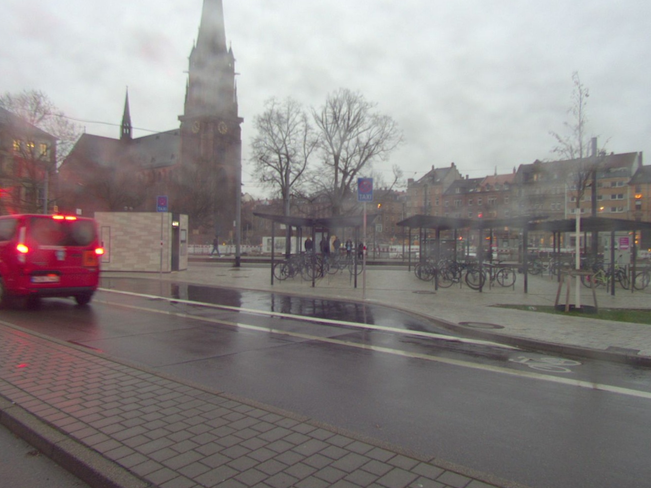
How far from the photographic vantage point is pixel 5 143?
6580 cm

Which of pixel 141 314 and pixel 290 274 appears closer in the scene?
pixel 290 274

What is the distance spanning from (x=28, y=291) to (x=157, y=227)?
13.8 m

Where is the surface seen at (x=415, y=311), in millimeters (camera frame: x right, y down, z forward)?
(1976, 1439, 11208)

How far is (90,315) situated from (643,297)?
646 inches

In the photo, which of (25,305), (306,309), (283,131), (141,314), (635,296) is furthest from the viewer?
(283,131)

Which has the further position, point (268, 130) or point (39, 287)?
point (268, 130)

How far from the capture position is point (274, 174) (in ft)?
205

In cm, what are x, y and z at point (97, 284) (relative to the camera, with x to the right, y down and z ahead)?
(-488, 84, 1045)

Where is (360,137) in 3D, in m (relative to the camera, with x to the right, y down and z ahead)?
(4.82, -14.45, 69.61)

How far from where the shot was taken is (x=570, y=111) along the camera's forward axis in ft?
42.3

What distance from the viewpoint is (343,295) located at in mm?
14969

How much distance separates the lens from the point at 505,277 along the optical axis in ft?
63.0

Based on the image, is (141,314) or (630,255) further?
(630,255)

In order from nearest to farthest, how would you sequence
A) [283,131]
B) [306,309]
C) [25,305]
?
[25,305] → [306,309] → [283,131]

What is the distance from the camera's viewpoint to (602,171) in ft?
40.4

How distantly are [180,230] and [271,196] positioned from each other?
37562mm

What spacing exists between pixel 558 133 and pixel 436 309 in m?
5.55

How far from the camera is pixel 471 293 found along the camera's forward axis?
17269 mm

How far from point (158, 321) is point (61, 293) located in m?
13.4

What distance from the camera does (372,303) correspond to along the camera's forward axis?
12.8 m

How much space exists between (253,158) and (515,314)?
5329 centimetres

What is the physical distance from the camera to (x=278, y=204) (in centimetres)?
6379
